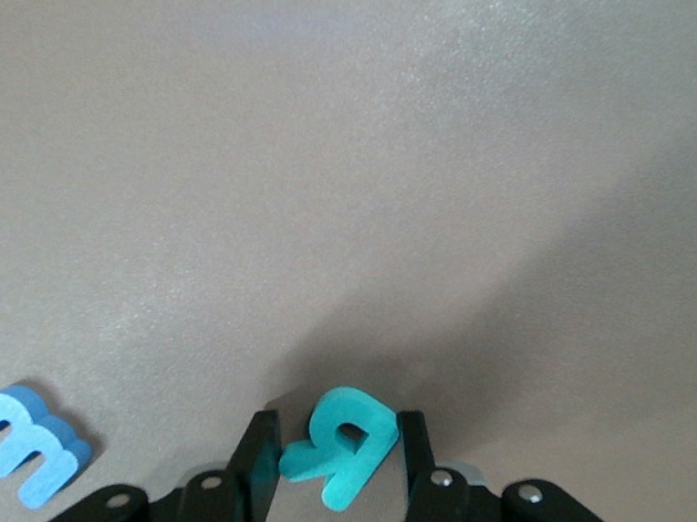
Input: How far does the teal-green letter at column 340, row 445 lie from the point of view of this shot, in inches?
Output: 6
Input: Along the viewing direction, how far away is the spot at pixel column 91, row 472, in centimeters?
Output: 17
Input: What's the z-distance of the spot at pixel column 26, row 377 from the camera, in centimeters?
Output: 17
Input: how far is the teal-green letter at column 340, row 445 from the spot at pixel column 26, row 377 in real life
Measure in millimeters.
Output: 105
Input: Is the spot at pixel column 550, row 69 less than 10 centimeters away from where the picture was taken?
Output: Nope
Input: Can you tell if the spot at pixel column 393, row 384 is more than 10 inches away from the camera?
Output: Nope
